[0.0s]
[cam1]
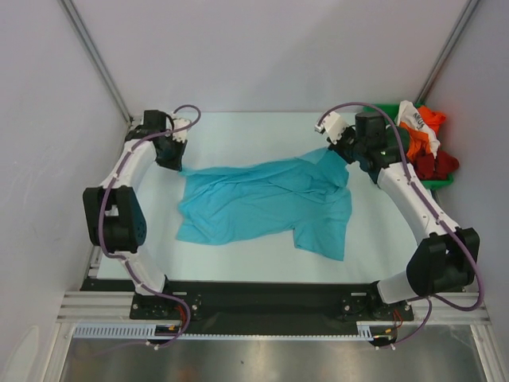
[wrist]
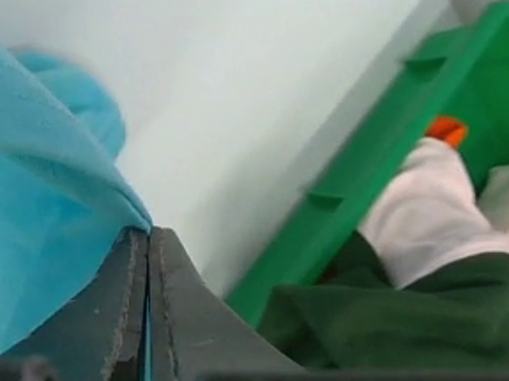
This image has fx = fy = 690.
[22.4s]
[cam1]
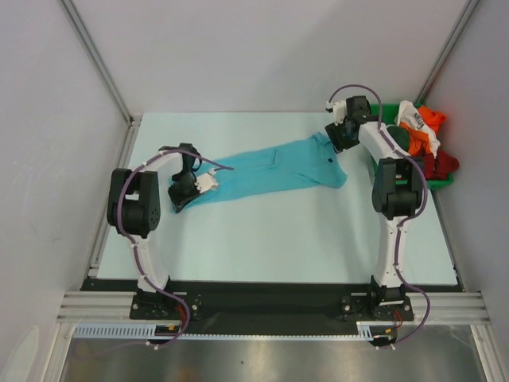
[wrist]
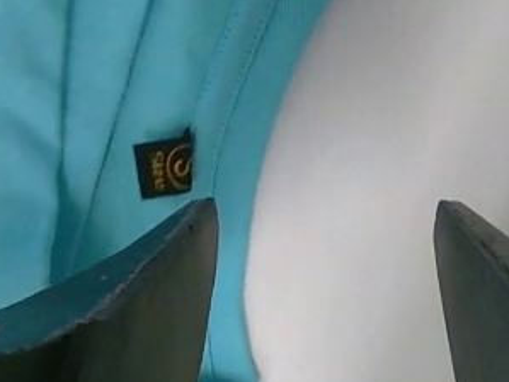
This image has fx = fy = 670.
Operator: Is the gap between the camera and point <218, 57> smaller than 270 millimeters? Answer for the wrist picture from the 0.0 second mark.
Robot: No
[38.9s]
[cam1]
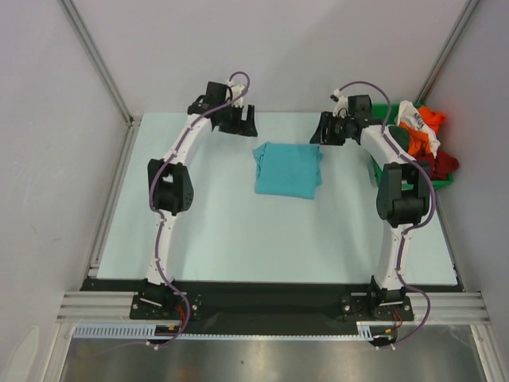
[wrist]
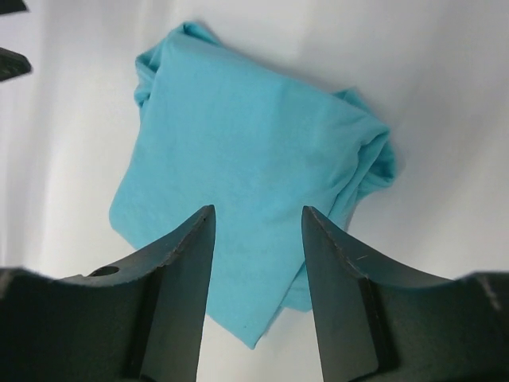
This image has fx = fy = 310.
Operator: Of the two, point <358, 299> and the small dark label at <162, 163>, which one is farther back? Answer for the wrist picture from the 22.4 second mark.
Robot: point <358, 299>
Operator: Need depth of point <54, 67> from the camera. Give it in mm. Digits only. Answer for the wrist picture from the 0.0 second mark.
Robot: 346
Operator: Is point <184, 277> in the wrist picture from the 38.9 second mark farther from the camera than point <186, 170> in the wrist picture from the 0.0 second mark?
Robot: No
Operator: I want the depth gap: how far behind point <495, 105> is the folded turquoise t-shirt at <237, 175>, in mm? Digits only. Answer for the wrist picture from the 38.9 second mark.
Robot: 82
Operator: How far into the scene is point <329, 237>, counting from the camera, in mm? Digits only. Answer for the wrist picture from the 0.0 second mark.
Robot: 399
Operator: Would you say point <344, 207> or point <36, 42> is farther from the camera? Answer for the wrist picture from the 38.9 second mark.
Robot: point <36, 42>
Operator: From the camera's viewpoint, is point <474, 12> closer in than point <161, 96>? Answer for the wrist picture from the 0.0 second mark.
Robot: No
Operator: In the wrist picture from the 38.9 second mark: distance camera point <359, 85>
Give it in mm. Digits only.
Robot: 227
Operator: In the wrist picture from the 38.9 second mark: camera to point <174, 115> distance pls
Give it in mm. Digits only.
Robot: 287
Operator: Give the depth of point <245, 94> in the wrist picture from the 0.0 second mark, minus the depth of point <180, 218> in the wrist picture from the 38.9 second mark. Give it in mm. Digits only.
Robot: 126
